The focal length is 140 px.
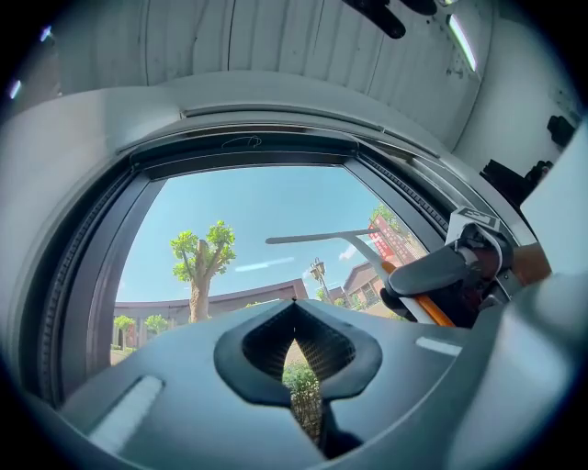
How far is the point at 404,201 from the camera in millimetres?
313

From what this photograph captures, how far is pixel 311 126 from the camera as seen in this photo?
33.9 centimetres

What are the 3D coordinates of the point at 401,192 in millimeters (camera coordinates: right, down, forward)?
(302, -111, 319)

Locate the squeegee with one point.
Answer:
(321, 238)

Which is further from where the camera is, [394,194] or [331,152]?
[331,152]

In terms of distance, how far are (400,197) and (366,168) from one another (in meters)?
0.164

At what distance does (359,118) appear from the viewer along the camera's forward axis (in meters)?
0.966

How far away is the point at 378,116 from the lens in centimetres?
101.3

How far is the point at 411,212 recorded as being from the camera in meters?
0.298

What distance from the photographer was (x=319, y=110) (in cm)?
85.4

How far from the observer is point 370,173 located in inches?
15.99

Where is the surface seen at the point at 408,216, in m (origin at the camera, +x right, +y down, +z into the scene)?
(0.307, -0.042, 0.305)

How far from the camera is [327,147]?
42.5 centimetres

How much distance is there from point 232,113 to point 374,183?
3.089 feet

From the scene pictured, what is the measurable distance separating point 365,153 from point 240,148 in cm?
42.6

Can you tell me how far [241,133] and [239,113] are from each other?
0.651m
